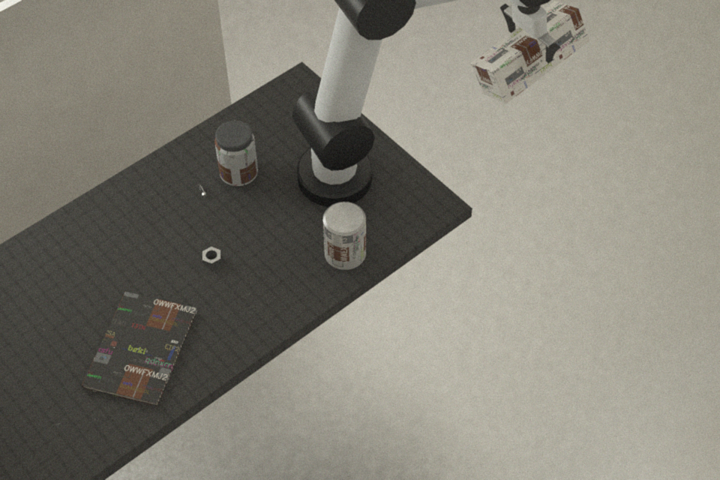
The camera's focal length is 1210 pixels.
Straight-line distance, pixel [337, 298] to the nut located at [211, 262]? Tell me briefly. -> Straight-line distance, pixel [337, 298] to the nut located at [211, 262]: 0.23 m.
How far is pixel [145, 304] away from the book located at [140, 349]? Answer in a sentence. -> The real-world distance between pixel [145, 304] and the book located at [140, 349] is approximately 0.09 m.
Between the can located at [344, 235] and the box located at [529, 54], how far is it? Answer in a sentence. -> The estimated distance from the can located at [344, 235] to the box located at [529, 54] is 0.50 m.
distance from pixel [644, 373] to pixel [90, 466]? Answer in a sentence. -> Taking depth into account, pixel [644, 373] and pixel [90, 466] are 1.43 m apart.
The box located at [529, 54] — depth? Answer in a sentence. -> As far as I can tell, the box located at [529, 54] is 2.24 m from the camera.
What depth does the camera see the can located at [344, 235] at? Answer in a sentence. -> The camera depth at the can located at [344, 235] is 2.07 m.
